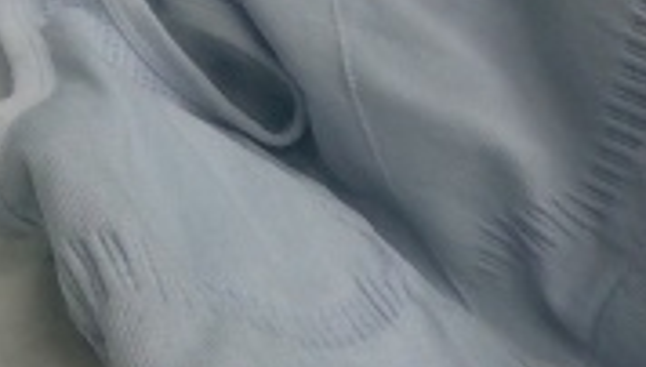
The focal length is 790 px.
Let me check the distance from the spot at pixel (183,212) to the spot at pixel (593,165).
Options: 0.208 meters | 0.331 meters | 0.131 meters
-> 0.131 meters
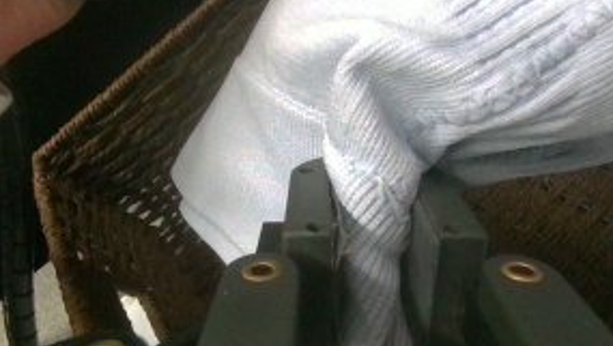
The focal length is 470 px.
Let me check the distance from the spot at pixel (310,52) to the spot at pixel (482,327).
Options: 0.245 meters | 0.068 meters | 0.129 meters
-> 0.068 meters
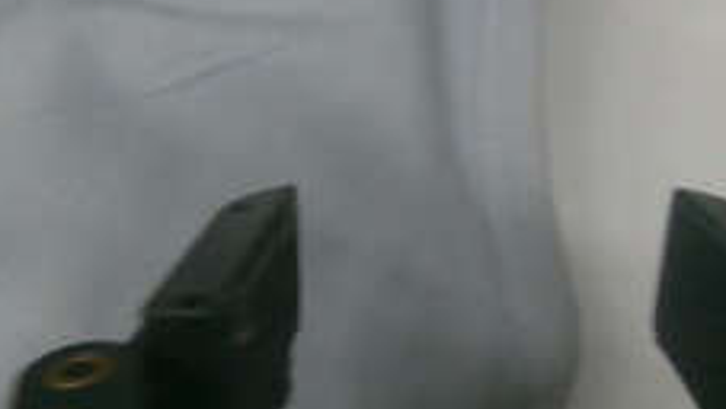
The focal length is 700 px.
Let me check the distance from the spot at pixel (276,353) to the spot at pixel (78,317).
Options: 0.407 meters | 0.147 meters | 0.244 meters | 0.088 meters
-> 0.088 meters
